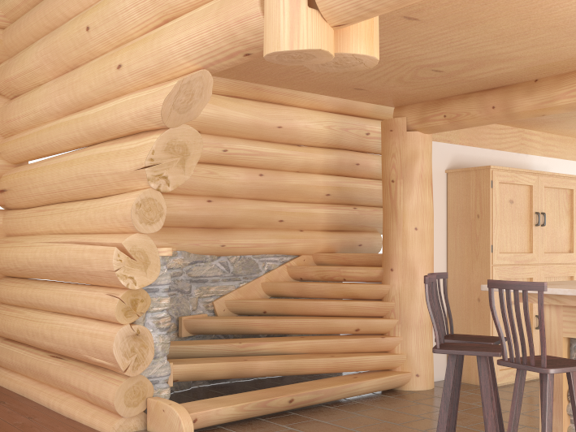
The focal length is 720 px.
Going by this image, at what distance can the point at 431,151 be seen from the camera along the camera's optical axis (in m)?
7.94

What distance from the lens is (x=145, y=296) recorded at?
586 cm

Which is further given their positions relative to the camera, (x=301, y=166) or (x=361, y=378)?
(x=301, y=166)

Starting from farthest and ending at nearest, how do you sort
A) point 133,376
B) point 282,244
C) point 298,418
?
point 282,244 → point 298,418 → point 133,376

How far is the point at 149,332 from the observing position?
19.1ft

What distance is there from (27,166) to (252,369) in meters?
3.26

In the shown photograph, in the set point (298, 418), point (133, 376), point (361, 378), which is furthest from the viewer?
point (361, 378)

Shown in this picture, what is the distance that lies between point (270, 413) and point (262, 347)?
0.92 meters

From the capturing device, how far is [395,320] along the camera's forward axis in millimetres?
7732

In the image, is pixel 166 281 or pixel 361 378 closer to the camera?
pixel 166 281

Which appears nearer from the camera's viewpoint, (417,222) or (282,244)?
(417,222)

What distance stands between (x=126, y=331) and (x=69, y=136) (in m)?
2.04

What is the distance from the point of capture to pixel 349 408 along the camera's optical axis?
265 inches

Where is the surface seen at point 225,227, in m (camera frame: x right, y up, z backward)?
(-0.70, -0.13, -8.00)

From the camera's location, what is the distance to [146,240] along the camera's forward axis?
5.85m

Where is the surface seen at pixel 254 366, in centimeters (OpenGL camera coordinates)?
(-31, -141, -666)

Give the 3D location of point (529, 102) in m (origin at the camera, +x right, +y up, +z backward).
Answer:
(2.18, 1.02, -6.73)

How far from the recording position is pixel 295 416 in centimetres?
637

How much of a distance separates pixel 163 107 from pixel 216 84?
2683 millimetres

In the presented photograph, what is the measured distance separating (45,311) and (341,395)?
3058 millimetres

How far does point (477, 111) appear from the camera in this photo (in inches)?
282

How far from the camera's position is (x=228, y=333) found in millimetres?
7568

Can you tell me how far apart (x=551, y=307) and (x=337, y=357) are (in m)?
2.91
